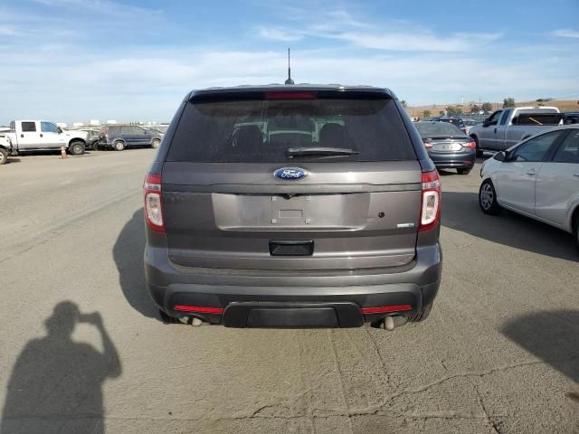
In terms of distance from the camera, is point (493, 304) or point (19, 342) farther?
point (493, 304)

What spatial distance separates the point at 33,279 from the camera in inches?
184

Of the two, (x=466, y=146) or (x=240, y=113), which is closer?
(x=240, y=113)

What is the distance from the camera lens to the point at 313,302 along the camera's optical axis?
8.82 ft

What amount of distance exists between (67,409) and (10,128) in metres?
26.0

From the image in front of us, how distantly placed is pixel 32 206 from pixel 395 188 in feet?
28.5

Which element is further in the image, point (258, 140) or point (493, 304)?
point (493, 304)

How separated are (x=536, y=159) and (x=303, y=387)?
17.5 ft

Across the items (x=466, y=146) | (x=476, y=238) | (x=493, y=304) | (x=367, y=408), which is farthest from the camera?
(x=466, y=146)

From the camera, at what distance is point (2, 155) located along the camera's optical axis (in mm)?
20172

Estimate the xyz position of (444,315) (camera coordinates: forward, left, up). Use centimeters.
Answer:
(378, -135, -85)

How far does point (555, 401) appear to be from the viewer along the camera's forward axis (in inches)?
103

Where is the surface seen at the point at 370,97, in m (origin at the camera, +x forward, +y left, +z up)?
(2.94, -0.55, 0.81)

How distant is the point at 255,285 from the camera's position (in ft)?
8.86

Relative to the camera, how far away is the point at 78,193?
10.6m

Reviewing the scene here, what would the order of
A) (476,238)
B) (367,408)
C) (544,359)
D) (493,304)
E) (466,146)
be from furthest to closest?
1. (466,146)
2. (476,238)
3. (493,304)
4. (544,359)
5. (367,408)

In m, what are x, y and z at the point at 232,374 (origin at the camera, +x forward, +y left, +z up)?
(2.95, 0.38, -1.07)

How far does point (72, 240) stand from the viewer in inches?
248

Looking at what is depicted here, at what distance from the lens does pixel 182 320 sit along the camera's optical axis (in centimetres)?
297

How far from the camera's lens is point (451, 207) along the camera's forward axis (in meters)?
8.42

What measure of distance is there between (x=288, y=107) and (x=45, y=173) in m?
15.8

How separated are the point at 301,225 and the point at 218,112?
3.16ft

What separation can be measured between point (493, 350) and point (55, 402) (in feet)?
9.81
